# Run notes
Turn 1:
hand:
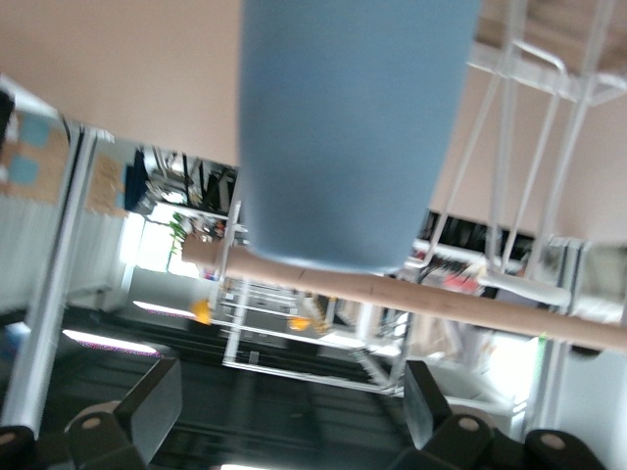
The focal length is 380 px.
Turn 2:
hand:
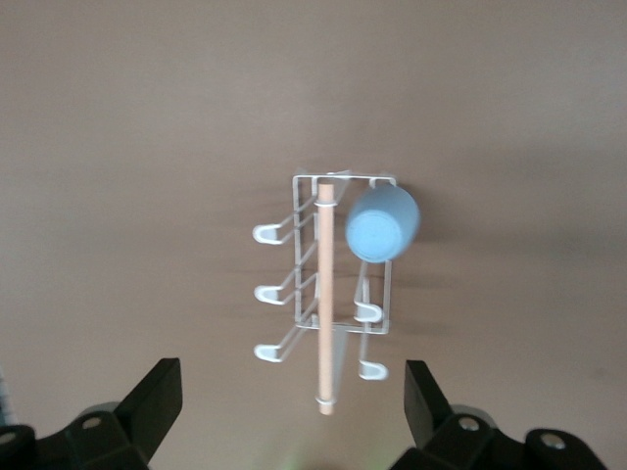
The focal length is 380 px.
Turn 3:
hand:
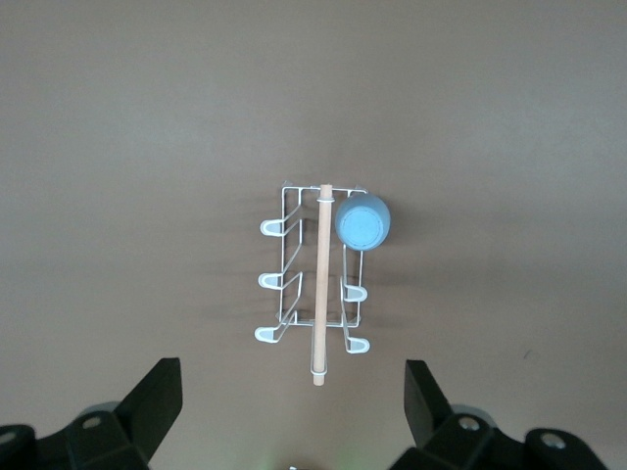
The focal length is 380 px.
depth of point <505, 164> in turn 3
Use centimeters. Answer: 59.1
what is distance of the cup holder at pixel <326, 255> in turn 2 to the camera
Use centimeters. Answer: 35.8
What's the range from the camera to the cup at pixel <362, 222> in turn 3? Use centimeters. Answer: 45.1
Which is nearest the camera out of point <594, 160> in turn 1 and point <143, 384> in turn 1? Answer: point <143, 384> in turn 1
